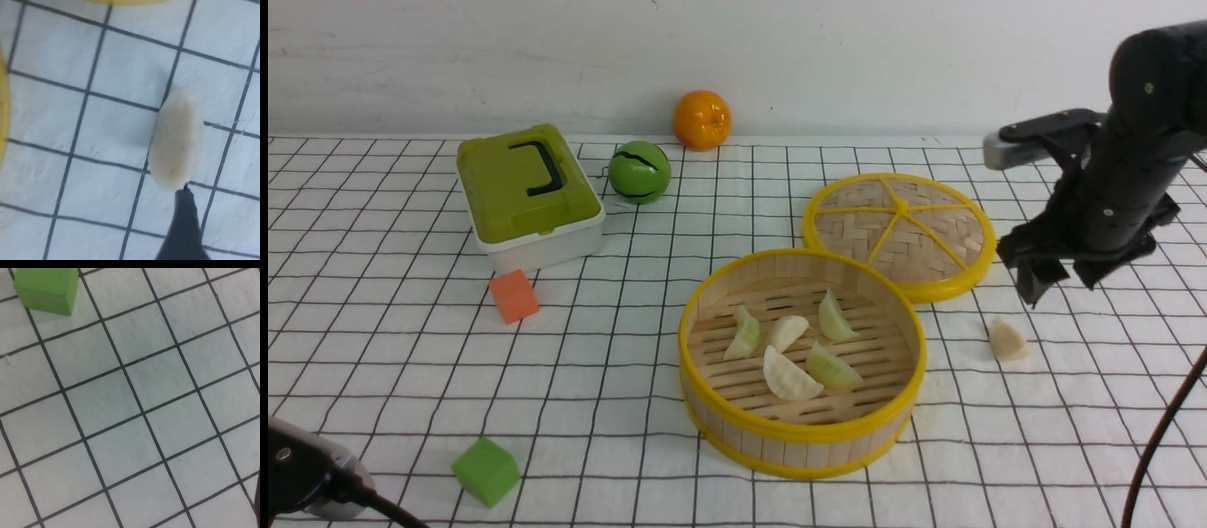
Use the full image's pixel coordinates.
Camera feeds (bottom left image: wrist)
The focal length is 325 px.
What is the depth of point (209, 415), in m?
0.250
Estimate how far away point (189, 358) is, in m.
0.254
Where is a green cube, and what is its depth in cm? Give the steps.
Position in the image: (46, 289)
Endpoints: (16, 291), (76, 291)
Apparent size = 76 − 16 = 60 px
True size ≈ 4.1 cm
Depth = focal length × true size / apparent size = 325 × 4.1 / 60 = 22.2 cm
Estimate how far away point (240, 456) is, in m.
0.250
